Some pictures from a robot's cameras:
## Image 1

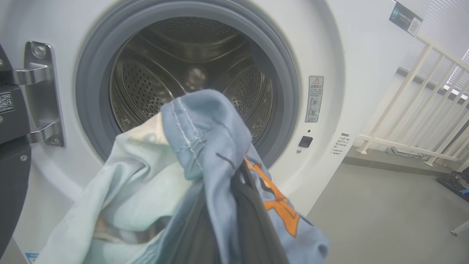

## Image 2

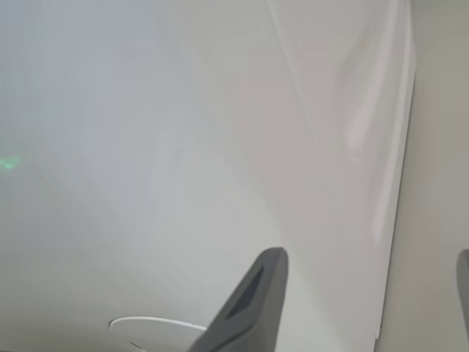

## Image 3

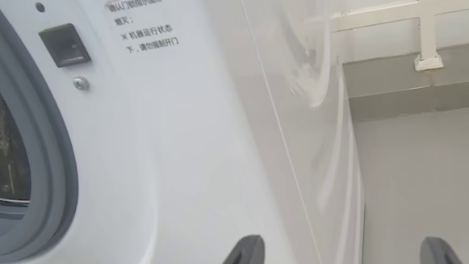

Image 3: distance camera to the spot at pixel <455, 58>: 107 cm
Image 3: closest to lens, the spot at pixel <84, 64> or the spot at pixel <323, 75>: the spot at pixel <84, 64>
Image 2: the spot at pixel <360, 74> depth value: 27 cm
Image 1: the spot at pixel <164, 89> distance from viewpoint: 60 cm
